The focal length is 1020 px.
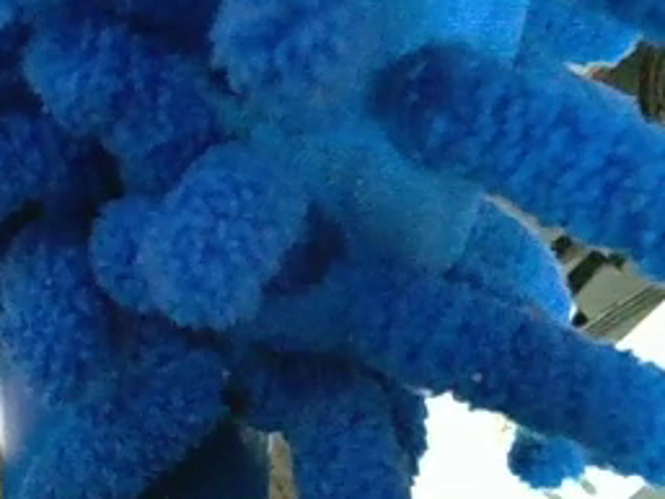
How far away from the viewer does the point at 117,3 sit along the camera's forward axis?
6.3 centimetres

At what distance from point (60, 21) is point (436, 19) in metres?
0.024

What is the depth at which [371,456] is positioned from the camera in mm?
72

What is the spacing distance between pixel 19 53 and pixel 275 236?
0.021 meters

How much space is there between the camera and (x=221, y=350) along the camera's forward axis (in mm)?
73

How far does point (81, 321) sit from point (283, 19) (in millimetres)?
25

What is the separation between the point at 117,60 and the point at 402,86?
0.060 feet

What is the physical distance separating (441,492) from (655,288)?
10.1 centimetres

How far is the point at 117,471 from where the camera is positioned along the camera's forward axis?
7.3cm

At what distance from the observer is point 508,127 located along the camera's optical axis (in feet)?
0.221

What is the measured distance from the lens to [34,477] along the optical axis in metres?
0.076

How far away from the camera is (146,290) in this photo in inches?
2.57

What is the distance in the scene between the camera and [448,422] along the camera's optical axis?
0.370 metres

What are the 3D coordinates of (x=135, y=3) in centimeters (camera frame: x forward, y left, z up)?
(6.3, 1.2, 1.5)

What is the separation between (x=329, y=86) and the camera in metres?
0.061

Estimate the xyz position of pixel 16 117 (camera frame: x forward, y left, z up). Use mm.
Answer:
(67, 21, 9)

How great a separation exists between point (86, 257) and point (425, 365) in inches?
0.97

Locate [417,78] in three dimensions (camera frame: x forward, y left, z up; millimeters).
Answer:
(67, -5, 11)
